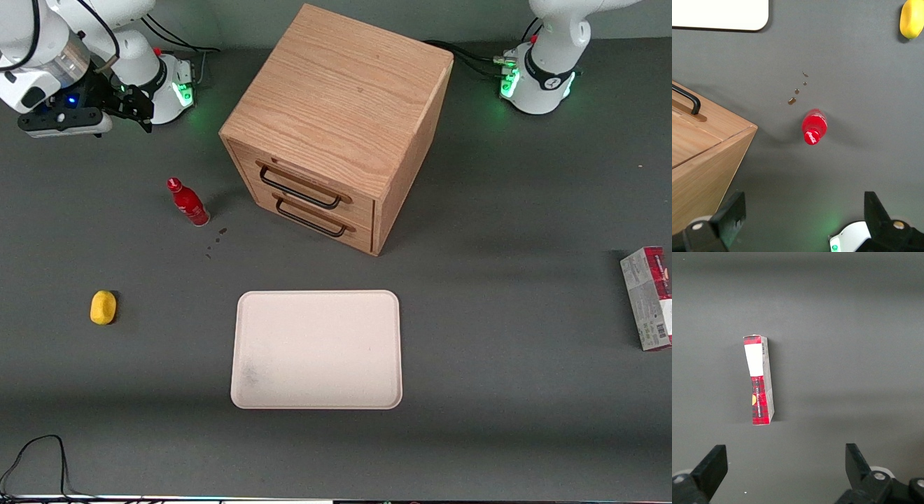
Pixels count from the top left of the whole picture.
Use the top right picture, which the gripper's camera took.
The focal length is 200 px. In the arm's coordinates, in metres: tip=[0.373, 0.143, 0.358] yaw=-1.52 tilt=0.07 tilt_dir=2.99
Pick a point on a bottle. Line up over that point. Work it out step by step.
Bottle: pixel (814, 126)
Spot straight below the gripper: (811, 136)
Offset right in the picture ≈ 0.005 m
Offset up in the picture ≈ 0.009 m
Picture right, in the arm's axes = (cos(yaw), sin(yaw)) = (cos(-1.52), sin(-1.52)) = (0.051, -0.999)
Picture up, in the arm's axes = (-sin(yaw), cos(yaw)) = (0.999, 0.051)
Move = offset right · picture right + offset up · picture up = 0.005 · (0.051, -0.999) + 0.009 · (0.999, 0.051) = (0.009, -0.005) m
New position = tip + move = (0.373, 0.143) + (0.009, -0.005) = (0.382, 0.138) m
Length of the move = √(0.009² + (-0.005)²) = 0.010 m
Lined up before moving (within 0.02 m)? 0.010 < 0.02, so yes
